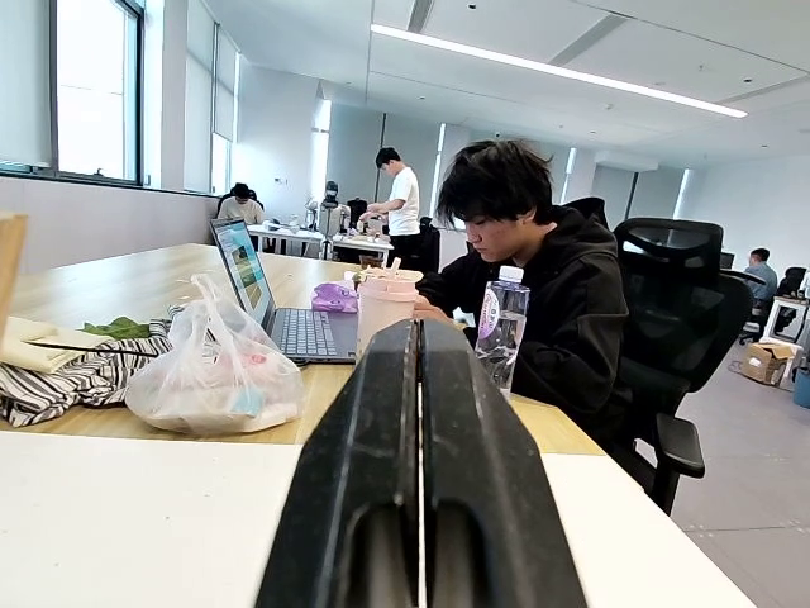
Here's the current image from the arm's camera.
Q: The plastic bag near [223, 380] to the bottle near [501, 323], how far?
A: 14.4 inches
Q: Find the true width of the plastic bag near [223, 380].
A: 6.5 inches
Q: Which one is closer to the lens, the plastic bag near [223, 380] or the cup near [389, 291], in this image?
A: The plastic bag
